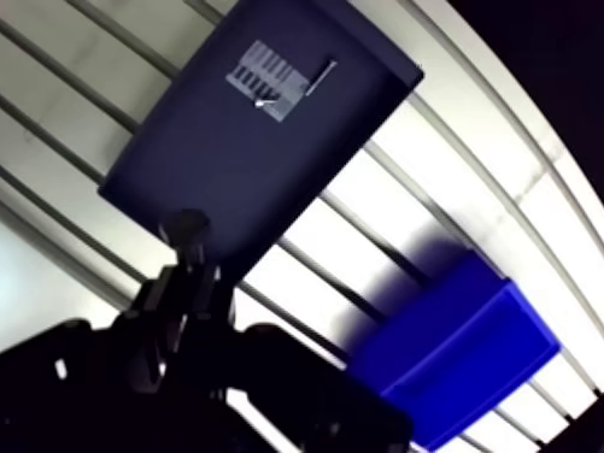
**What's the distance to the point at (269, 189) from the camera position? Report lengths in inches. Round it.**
13

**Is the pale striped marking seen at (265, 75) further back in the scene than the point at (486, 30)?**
No.

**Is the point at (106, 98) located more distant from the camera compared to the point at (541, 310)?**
No.

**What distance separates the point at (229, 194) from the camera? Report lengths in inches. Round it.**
13

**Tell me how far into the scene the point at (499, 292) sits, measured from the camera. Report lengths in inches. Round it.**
12

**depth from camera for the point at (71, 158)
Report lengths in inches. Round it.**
13

